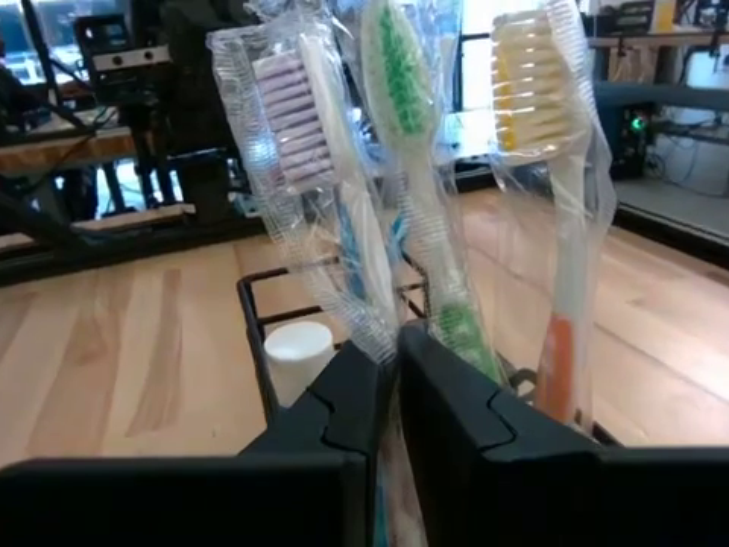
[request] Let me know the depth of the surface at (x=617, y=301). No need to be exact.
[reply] I'd estimate 0.36m.
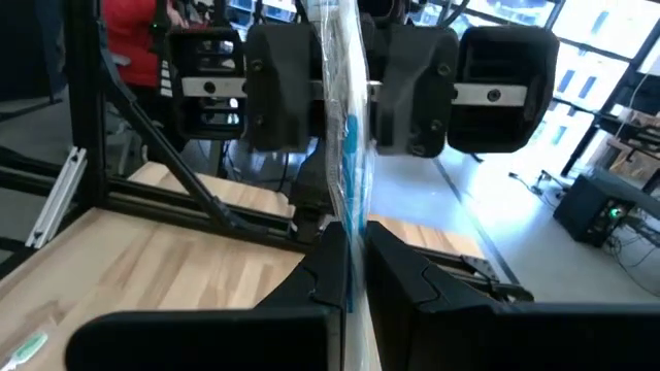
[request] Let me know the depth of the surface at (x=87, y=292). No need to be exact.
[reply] I'd estimate 0.42m.
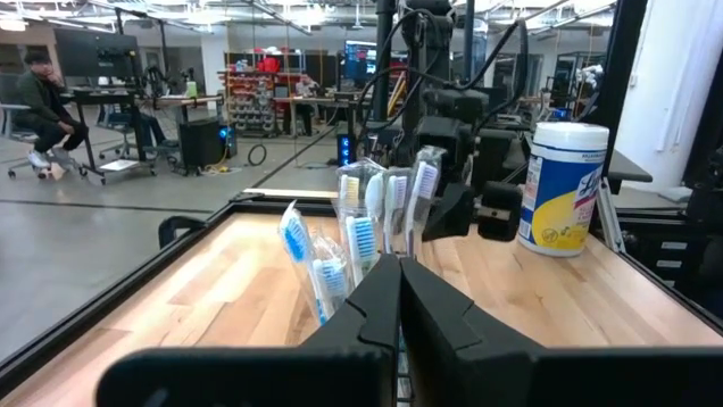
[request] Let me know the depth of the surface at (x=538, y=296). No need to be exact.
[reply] I'd estimate 0.57m.
